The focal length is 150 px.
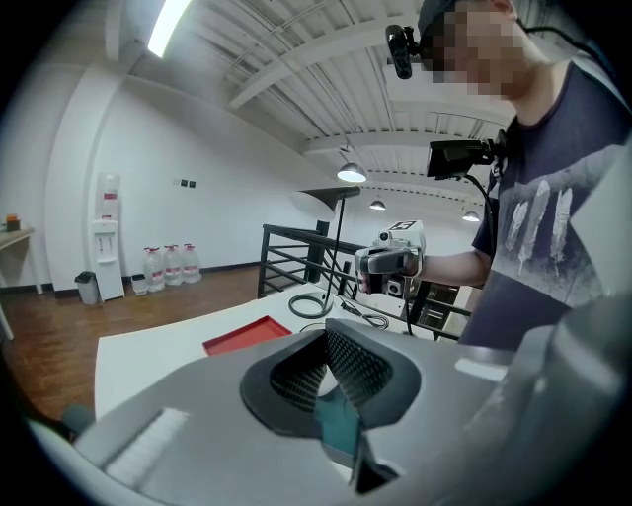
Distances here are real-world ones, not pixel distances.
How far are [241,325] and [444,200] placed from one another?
5447 mm

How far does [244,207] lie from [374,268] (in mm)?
2818

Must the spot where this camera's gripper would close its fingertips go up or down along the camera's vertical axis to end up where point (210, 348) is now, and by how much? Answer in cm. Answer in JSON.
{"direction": "down", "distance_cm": 16.6}

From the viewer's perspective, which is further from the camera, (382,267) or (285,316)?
(285,316)

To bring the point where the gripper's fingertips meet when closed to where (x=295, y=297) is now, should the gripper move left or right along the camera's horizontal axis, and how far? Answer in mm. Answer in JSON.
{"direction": "left", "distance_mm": 103}

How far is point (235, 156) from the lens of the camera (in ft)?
6.78

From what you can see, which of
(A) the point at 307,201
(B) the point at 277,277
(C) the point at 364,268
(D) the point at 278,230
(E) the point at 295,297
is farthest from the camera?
(B) the point at 277,277

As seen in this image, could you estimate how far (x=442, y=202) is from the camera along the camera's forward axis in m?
3.65

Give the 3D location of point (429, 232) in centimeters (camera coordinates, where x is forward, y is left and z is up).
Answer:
(390.7, -328.8, 54.0)

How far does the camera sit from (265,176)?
261.4 centimetres

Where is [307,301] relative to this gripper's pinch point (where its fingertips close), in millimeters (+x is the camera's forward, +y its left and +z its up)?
(467, 58, -152)

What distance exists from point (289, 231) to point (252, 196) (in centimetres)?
178.5

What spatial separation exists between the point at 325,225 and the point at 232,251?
1748mm

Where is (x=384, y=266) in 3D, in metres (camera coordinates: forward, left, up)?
(0.209, -0.095, -0.023)

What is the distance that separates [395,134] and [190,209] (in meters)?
3.43

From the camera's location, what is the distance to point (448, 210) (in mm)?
3568

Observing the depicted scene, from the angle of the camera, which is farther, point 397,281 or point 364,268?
point 397,281

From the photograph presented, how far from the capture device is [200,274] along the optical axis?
6.369 ft

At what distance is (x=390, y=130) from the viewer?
199.1 cm

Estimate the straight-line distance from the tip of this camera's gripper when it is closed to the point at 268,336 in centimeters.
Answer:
32.6

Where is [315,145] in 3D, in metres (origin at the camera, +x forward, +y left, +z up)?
(2.688, 0.093, 2.150)

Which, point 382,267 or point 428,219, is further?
point 428,219

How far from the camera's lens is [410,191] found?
417.4 cm

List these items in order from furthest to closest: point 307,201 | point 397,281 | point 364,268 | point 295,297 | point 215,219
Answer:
point 215,219, point 295,297, point 307,201, point 397,281, point 364,268

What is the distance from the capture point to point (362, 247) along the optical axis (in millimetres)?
919

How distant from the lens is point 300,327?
0.42 m

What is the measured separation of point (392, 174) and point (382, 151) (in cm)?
100.3
